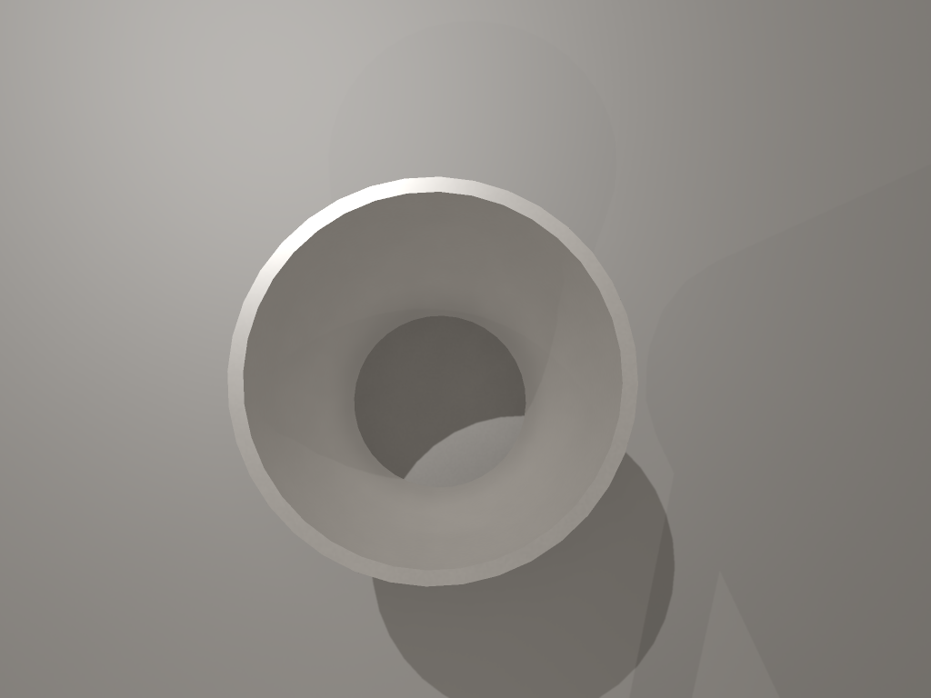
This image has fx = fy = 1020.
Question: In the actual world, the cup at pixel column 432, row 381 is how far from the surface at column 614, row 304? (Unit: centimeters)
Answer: 10.4

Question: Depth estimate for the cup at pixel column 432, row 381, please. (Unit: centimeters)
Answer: 29.3

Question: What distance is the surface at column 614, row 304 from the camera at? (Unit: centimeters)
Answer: 19.8

